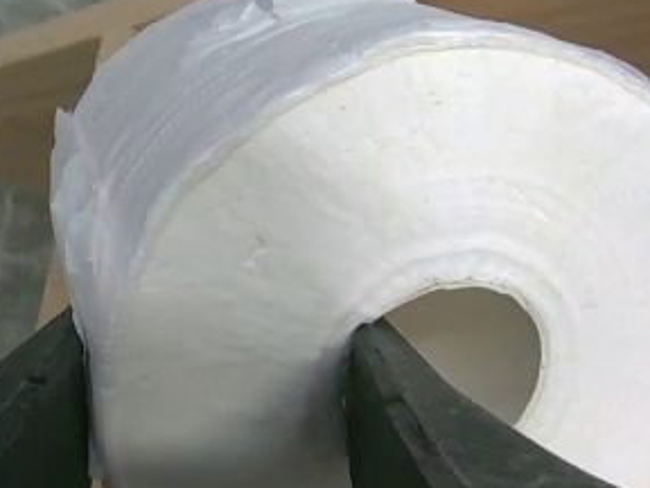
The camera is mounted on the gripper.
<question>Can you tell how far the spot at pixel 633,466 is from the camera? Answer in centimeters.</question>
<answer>16.2</answer>
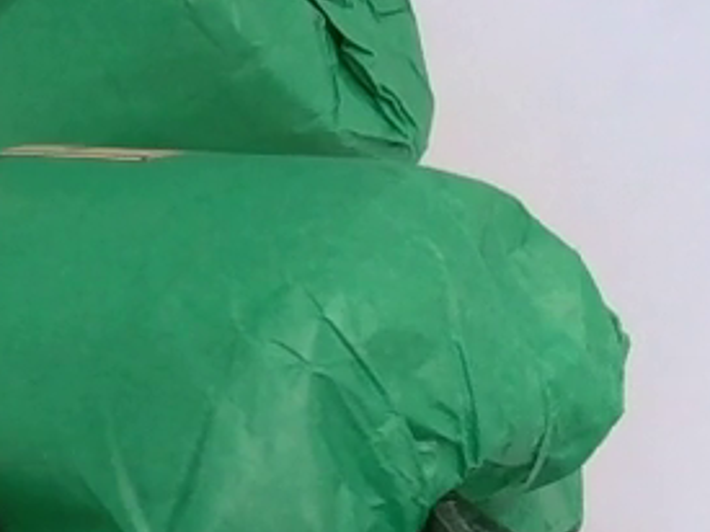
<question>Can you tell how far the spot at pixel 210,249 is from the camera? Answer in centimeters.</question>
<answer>13.8</answer>
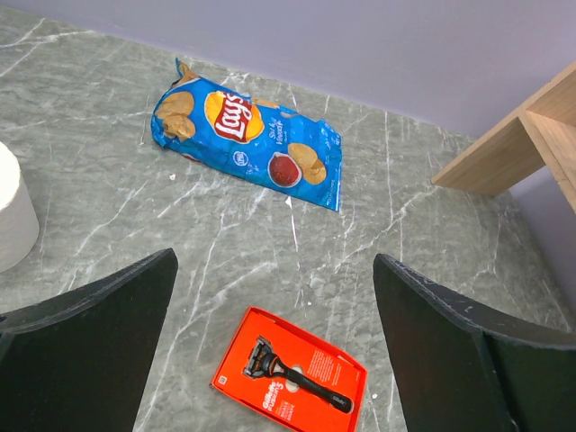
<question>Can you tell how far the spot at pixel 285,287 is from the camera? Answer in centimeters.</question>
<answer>47.5</answer>
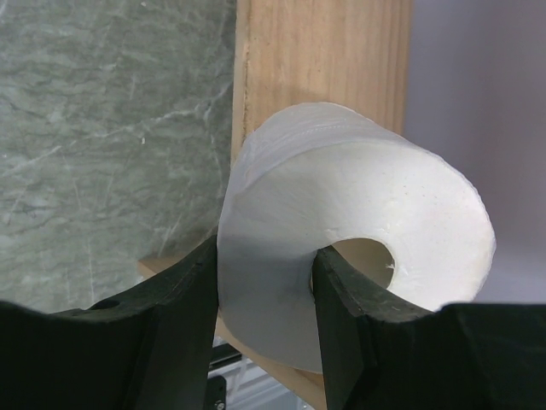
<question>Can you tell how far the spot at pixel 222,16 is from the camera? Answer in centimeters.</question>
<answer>43.7</answer>
